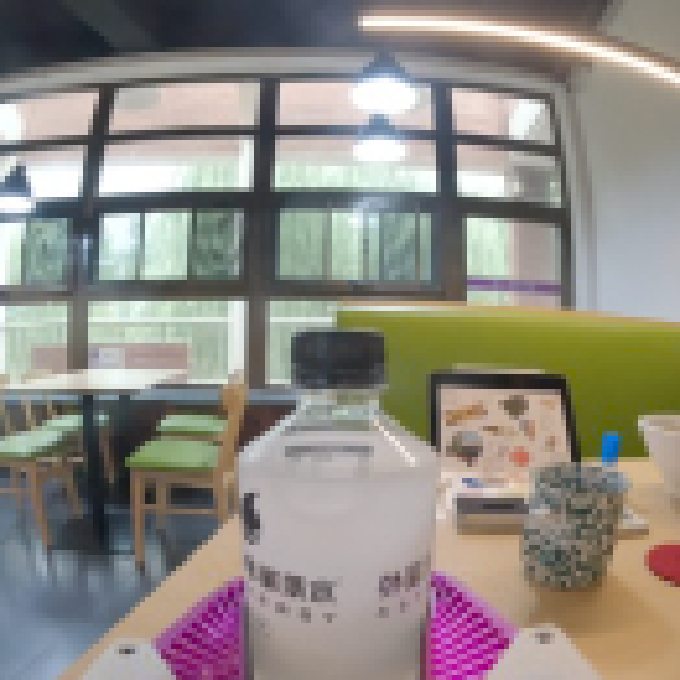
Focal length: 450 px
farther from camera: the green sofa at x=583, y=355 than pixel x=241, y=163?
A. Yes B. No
B.

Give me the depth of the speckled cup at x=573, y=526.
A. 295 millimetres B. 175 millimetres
A.

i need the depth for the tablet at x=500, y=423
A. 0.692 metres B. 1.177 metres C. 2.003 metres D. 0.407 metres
A.

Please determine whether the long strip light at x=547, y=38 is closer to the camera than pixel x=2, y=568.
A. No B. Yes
B.

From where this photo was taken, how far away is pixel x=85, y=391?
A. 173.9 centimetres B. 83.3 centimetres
A.

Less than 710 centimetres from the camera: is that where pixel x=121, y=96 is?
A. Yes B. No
A.

